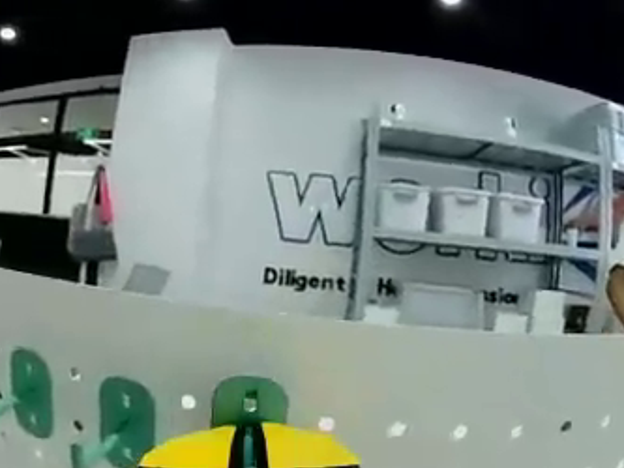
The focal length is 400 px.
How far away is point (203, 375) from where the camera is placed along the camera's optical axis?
13.2 centimetres

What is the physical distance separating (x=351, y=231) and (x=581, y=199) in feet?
5.915

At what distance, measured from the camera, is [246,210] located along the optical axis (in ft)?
8.470

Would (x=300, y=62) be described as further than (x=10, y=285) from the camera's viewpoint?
Yes

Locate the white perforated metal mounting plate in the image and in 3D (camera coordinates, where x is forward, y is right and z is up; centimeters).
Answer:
[544,465], at (12.6, 10.3, -9.5)

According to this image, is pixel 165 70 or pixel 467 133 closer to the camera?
pixel 467 133

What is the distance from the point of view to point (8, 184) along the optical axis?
313.4cm

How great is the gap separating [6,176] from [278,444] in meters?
4.382

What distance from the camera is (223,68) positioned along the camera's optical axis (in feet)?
8.145

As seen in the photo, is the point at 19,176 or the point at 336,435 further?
the point at 19,176

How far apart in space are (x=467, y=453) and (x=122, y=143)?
266.6 centimetres

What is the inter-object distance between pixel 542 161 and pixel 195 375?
2675 mm

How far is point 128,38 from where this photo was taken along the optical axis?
9.238 feet

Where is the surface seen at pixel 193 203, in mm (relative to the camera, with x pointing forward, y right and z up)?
(2332, -714, 191)

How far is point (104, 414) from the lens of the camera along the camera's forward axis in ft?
0.437

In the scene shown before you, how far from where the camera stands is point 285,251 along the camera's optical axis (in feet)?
8.416

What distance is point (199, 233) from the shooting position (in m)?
2.360

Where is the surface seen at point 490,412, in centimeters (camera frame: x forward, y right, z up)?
(12.8, 6.9, -6.5)
